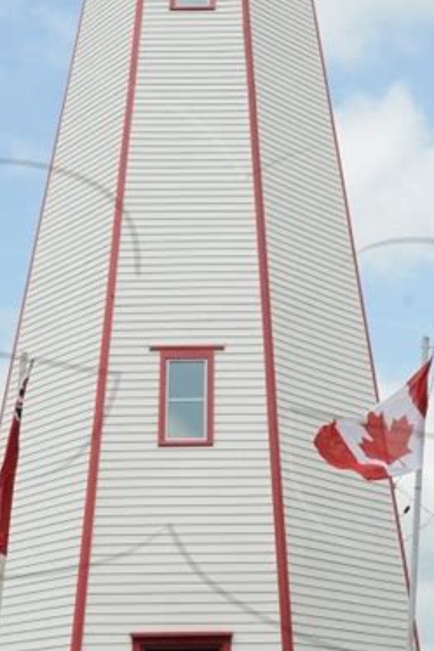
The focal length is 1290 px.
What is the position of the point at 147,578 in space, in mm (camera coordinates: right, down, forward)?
(-834, 3024, 15287)

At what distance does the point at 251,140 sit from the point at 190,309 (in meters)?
2.83

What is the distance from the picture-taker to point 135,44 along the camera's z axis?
19.2 meters

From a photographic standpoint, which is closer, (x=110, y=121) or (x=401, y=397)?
(x=401, y=397)

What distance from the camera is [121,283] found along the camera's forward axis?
17.2 m

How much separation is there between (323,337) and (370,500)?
2306mm

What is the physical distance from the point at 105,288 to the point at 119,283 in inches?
8.1

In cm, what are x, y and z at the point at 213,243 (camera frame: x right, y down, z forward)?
(-5, -110, 1741)

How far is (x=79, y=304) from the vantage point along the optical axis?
17640 millimetres

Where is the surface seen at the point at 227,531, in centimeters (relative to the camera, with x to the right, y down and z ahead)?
(13, 249, 1551)

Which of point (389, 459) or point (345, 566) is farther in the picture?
point (345, 566)

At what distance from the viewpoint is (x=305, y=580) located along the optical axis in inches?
611

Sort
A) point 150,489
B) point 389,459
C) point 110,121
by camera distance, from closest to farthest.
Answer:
point 389,459 < point 150,489 < point 110,121

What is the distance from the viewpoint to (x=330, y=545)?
16135 mm

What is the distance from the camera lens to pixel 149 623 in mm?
15051

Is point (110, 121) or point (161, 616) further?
point (110, 121)

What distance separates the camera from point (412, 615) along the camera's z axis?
11.9m

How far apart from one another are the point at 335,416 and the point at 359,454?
396cm

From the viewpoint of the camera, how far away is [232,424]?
16.2 metres

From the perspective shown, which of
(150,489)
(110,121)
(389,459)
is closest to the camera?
(389,459)

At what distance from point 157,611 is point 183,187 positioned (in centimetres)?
595

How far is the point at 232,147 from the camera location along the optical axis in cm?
1821

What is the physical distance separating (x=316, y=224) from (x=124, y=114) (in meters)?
3.18
